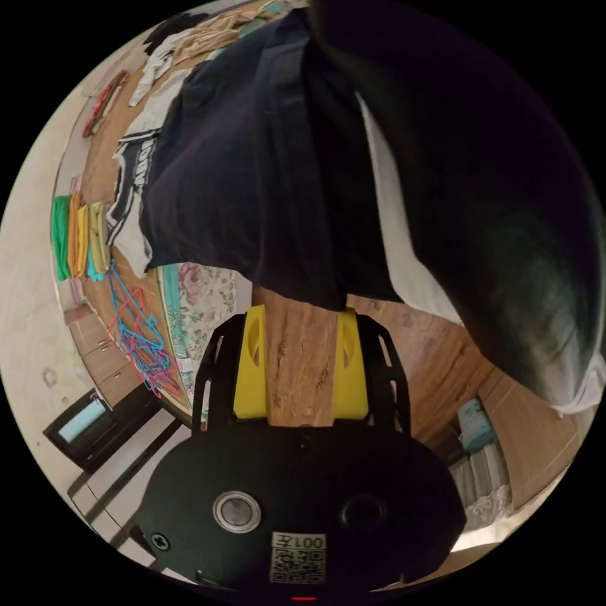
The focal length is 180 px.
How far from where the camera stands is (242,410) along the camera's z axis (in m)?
0.060

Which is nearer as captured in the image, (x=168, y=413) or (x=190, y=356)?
(x=190, y=356)

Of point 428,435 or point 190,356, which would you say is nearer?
point 190,356

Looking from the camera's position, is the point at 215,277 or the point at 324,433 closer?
the point at 324,433

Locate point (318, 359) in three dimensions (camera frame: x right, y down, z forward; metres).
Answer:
(0.063, 0.296, 0.970)

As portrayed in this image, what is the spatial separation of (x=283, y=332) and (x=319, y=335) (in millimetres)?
203

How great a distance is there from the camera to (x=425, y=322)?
73.8 cm

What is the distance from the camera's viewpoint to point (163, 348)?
0.416 meters

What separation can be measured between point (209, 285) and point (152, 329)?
227 mm

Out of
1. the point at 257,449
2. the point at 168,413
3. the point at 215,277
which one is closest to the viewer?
the point at 257,449

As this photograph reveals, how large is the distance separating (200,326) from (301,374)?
74.7 centimetres

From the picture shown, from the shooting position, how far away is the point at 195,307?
0.436 m

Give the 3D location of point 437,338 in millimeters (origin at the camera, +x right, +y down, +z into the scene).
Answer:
(656, 161, 746)

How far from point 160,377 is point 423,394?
1374 millimetres

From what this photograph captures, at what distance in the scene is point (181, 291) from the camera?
1.248ft

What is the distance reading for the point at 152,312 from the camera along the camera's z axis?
383mm

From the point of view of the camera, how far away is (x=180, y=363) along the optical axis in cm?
43.1

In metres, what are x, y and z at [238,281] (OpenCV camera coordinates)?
(-0.256, -0.092, 0.627)

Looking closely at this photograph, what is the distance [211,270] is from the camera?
465 mm

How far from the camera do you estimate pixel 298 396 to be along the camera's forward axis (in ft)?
3.803

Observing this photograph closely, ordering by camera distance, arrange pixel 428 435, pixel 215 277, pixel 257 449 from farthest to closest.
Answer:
1. pixel 428 435
2. pixel 215 277
3. pixel 257 449

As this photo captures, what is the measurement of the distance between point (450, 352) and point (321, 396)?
833mm

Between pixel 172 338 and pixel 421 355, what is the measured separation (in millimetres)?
1063
